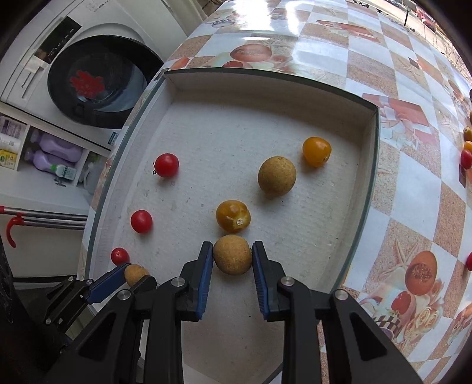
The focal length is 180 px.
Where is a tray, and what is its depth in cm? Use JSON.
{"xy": [223, 120], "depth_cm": 15.5}
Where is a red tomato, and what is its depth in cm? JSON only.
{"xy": [141, 219], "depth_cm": 14.5}
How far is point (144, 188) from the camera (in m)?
0.171
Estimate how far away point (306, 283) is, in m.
0.115
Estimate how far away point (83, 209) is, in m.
0.532
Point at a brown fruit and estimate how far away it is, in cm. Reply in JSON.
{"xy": [232, 252], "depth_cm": 10.9}
